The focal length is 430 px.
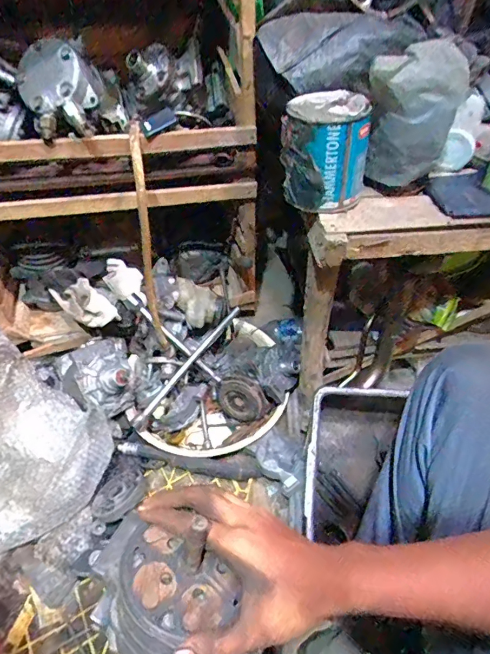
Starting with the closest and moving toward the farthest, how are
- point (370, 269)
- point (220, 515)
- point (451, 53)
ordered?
point (220, 515)
point (451, 53)
point (370, 269)

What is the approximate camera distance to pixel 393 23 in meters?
0.67

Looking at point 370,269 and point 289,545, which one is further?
point 370,269

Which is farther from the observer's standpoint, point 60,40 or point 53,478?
point 53,478

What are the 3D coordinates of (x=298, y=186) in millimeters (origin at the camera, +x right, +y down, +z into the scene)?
(75, -194, 596)

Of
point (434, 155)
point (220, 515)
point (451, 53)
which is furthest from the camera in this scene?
point (434, 155)

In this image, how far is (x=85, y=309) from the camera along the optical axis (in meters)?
0.92

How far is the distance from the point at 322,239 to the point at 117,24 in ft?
1.49

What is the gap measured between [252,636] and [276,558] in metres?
0.05

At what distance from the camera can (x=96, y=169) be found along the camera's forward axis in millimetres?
796

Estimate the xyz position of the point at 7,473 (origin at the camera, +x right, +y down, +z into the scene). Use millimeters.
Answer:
(-413, 255, 749)

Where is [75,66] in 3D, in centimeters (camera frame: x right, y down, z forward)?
(-25.9, -39.8, 65.7)

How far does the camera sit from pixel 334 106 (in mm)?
557

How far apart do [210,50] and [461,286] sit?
2.075 ft

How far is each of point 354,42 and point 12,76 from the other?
20.61 inches

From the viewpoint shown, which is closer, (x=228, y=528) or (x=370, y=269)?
(x=228, y=528)

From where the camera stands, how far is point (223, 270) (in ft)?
3.58

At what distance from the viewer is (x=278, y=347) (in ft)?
3.05

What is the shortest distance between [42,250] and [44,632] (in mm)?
710

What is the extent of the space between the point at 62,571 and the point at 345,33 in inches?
38.61

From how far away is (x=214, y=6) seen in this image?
70.1 cm

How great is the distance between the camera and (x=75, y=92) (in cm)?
66.2

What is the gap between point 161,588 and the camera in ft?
1.06
